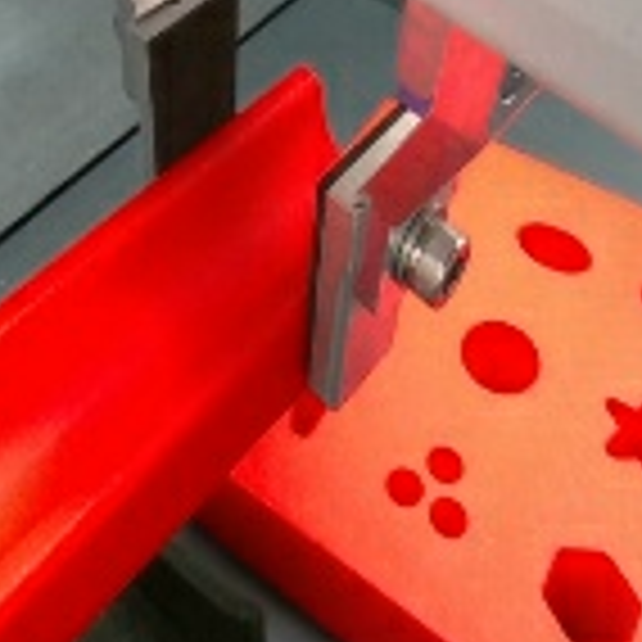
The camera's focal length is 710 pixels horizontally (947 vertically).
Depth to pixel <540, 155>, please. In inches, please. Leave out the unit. 20.1
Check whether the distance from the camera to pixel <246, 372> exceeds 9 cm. yes
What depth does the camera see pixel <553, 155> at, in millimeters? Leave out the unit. 511
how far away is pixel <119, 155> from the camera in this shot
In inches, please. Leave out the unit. 19.7
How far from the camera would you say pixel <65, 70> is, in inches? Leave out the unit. 19.1
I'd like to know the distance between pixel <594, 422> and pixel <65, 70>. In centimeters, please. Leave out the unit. 37.5
